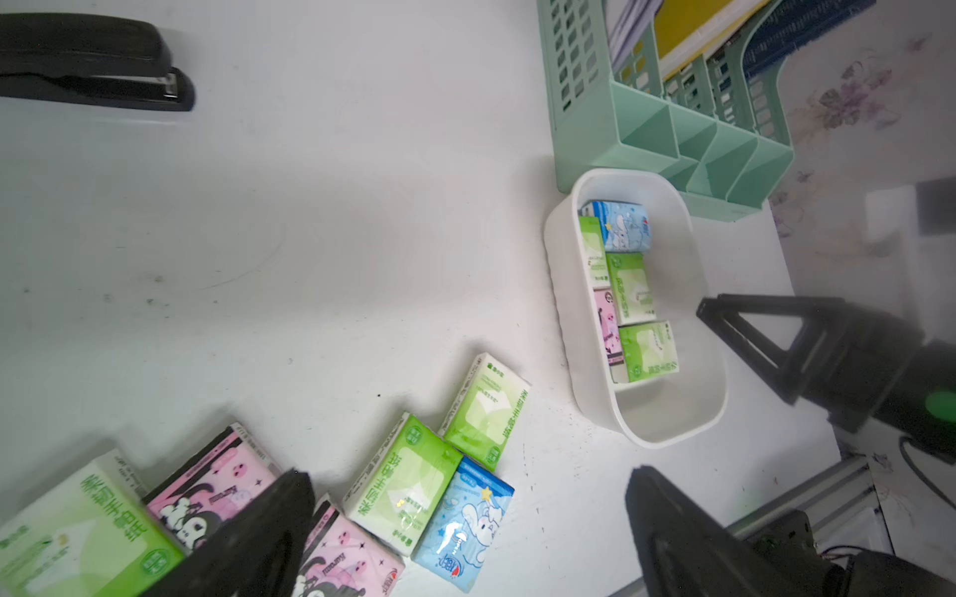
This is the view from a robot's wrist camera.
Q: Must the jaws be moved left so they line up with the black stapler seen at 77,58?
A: yes
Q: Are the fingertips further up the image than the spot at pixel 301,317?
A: No.
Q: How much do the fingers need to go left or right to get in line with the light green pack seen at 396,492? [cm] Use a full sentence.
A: To line the gripper up with the light green pack seen at 396,492, it needs to move 5.3cm left.
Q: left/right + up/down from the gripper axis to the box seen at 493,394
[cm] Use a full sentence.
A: The sideways and vertical offset from the gripper's axis to the box seen at 493,394 is 1.8cm right and 10.6cm down.
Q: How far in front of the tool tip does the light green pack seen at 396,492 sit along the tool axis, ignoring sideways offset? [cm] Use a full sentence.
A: Moving straight along its axis, the tool tip reaches the level of the light green pack seen at 396,492 after 8.9cm.
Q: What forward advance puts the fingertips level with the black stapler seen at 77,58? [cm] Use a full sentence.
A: Looking down the gripper's axis, the fingertips are behind the black stapler seen at 77,58 by 18.1cm.
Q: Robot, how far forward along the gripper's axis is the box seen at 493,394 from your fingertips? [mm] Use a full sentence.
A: Along the gripper's pointing direction, the box seen at 493,394 lies ahead of the fingertips by 149mm.
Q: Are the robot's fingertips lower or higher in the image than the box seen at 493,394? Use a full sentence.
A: The robot's fingertips are lower in the image.
